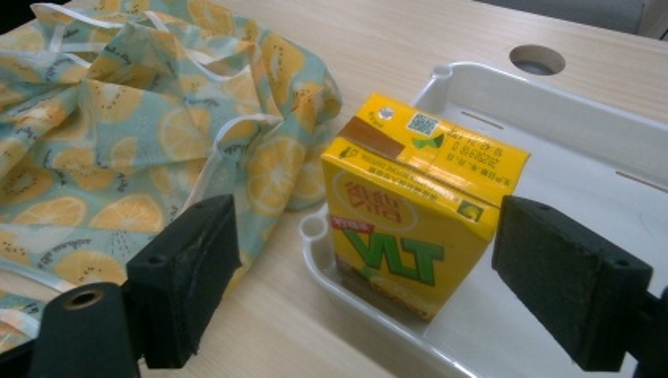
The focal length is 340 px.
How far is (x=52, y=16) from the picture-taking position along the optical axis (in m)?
0.28

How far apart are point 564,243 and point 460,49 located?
1.032 feet

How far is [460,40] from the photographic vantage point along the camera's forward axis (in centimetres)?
34.7

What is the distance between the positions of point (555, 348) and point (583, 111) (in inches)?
6.30

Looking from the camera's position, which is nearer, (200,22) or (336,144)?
(336,144)

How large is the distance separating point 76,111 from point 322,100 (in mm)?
211

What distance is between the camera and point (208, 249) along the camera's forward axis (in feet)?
0.25

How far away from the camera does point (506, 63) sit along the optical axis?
1.055ft

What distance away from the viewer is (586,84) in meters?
0.30

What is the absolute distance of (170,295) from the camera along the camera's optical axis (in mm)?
64

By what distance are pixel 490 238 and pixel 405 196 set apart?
0.03m

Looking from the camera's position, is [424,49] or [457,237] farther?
[424,49]

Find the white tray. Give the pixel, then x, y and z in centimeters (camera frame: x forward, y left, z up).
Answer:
(582,142), at (25.0, -18.3, 3.4)

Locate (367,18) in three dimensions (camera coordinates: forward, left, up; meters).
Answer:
(0.381, -0.039, 0.190)

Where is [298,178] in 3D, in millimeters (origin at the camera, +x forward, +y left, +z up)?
(231, 23, 7)

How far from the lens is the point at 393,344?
18.7 cm

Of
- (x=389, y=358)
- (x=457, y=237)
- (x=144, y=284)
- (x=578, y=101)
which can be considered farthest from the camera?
(x=578, y=101)

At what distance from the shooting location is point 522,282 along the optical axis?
87mm

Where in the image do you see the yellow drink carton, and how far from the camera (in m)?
(410,213), 0.119 m
